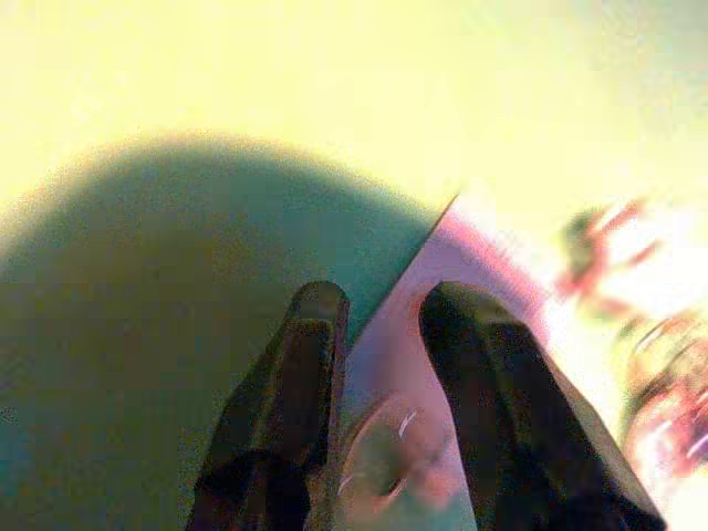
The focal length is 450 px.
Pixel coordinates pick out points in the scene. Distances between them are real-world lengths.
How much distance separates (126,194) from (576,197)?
0.484 ft

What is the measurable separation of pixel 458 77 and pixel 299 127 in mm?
71

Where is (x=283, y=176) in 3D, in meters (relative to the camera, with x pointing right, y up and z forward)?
(-0.020, 0.025, 0.124)

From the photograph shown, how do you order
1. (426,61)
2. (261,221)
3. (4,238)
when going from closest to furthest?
(4,238), (261,221), (426,61)

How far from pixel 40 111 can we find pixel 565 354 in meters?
0.156

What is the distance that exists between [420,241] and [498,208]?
0.033 meters

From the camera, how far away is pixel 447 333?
89mm

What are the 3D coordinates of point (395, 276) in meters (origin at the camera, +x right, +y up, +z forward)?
(0.011, -0.003, 0.127)

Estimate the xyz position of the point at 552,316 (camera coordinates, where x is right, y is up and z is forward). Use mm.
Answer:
(62, -16, 144)

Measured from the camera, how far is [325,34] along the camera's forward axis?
0.143 meters

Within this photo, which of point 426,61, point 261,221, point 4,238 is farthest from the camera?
point 426,61

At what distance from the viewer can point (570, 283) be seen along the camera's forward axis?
15.0 centimetres

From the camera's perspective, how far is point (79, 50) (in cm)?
10.8

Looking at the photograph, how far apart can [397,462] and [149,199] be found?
8.4 cm

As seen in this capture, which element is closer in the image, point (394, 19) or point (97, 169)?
point (97, 169)

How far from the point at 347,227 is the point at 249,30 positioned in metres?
0.065

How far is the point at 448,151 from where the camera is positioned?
5.83 inches

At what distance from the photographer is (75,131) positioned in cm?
10.2

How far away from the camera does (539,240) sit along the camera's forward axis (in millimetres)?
152

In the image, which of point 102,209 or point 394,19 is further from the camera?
point 394,19

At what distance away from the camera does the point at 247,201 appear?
0.117 m

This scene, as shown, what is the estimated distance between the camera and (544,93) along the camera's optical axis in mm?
181

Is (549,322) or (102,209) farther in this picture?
(549,322)
